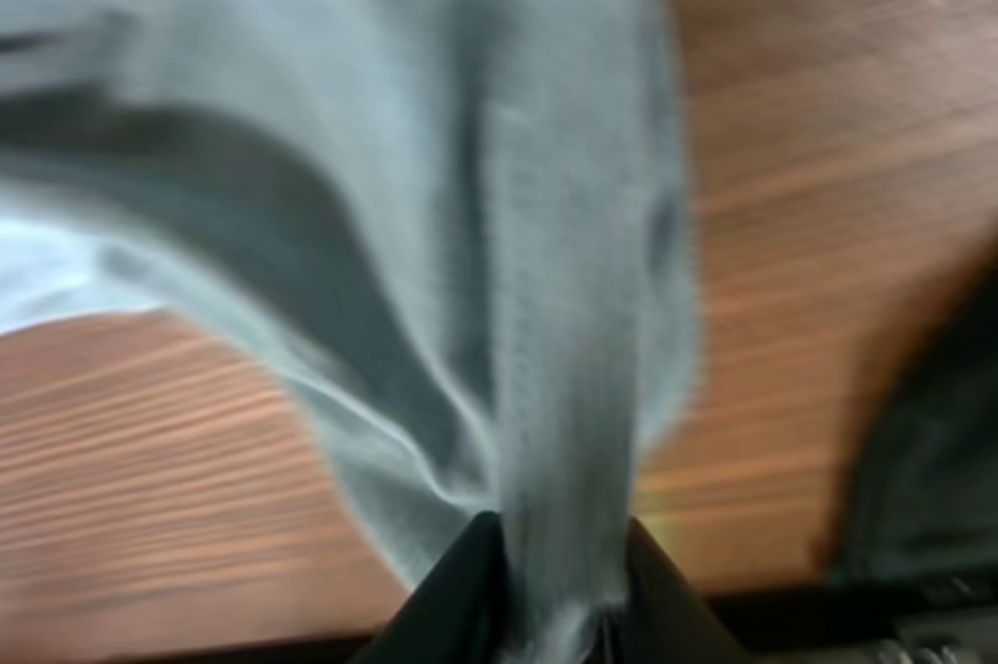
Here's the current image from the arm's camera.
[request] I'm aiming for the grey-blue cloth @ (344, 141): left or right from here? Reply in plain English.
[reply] Pretty sure it's left.
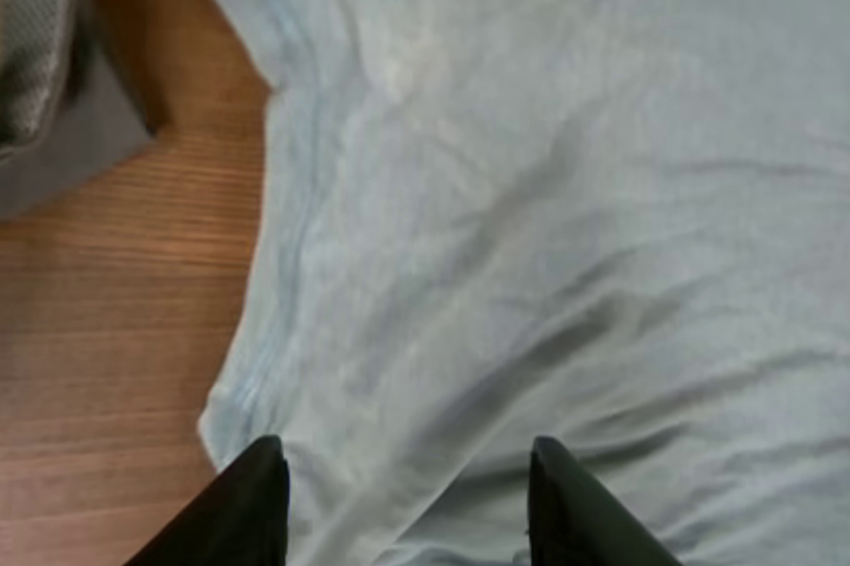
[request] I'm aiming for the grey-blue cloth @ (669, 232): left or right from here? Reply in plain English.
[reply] Pretty sure it's right.
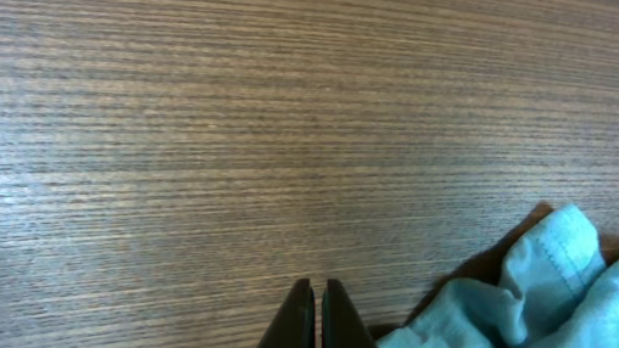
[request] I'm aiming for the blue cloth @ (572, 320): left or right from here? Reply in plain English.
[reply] Pretty sure it's right.
